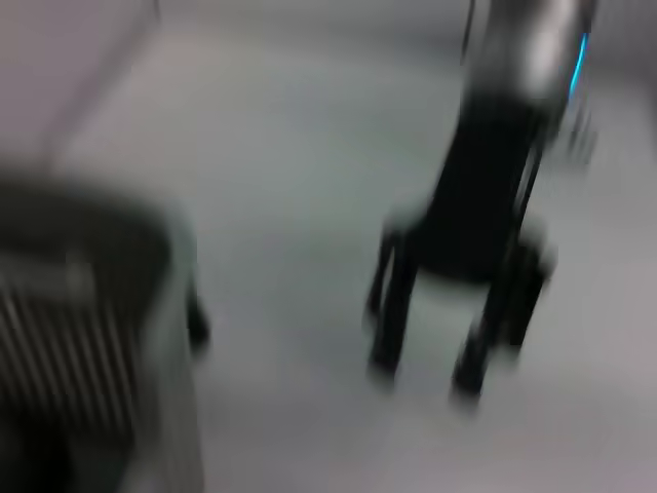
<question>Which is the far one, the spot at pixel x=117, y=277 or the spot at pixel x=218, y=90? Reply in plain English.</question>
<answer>My answer is the spot at pixel x=218, y=90.</answer>
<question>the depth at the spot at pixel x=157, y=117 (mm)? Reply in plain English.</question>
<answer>Its depth is about 588mm.</answer>
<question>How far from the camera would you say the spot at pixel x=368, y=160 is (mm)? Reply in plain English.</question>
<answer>Approximately 550mm.</answer>
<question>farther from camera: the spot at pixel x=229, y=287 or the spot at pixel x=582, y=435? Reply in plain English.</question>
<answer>The spot at pixel x=229, y=287 is the more distant one.</answer>
